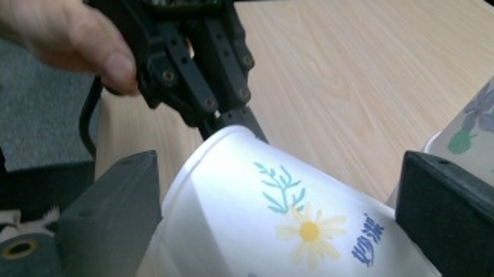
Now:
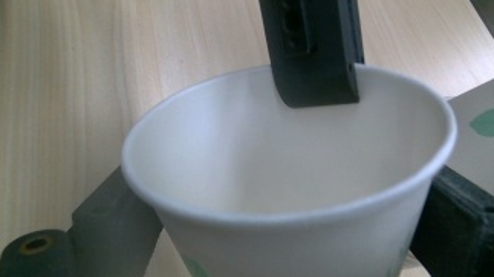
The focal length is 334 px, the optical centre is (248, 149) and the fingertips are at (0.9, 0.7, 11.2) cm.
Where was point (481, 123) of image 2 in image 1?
[453, 144]
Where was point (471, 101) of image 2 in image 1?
[447, 130]
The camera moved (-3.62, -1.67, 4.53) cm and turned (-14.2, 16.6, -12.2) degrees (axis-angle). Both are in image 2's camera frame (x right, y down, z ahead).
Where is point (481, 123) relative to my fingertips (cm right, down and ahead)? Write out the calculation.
Match in image 1: (453, 144)
Lens distortion: small
Corrected for the turn = (453, 144) rotated by (14.2, -16.6, 12.2) degrees = (345, 95)
Parallax in x = 345 - 481 = -136 px
Pixels from centre = 345 - 248 = 97 px
Depth = (focal length * move right - pixels from centre * move ahead) / parallax = (334 * (-3.62) - 97 * 4.53) / (-136) = (-1209.08 - 439.41) / (-136) = -1648.49 / (-136) = 12.1 cm
Right of the camera = (x - centre x) * depth / focal length = (481 - 248) * 12.1 / 334 = 8.4 cm
Down from the camera = (y - centre y) * depth / focal length = (123 - 149) * 12.1 / 334 = -0.9 cm
Offset = (right, down, depth) - fingertips = (8.4, -0.9, 12.1) - (0.9, 0.7, 11.2) = (7.5, -1.6, 0.9) cm
Would the fingertips close on that exact spot? no
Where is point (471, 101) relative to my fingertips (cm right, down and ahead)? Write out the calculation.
Match in image 1: (447, 130)
Lens distortion: small
Corrected for the turn = (447, 130) rotated by (14.2, -16.6, 12.2) degrees = (344, 81)
Parallax in x = 344 - 471 = -127 px
Pixels from centre = 344 - 248 = 96 px
Depth = (focal length * move right - pixels from centre * move ahead) / parallax = (334 * (-3.62) - 96 * 4.53) / (-127) = (-1209.08 - 434.88) / (-127) = -1643.96 / (-127) = 12.9 cm
Right of the camera = (x - centre x) * depth / focal length = (471 - 248) * 12.9 / 334 = 8.6 cm
Down from the camera = (y - centre y) * depth / focal length = (101 - 149) * 12.9 / 334 = -1.9 cm
Offset = (right, down, depth) - fingertips = (8.6, -1.9, 12.9) - (0.9, 0.7, 11.2) = (7.7, -2.6, 1.7) cm
Would the fingertips close on that exact spot? no
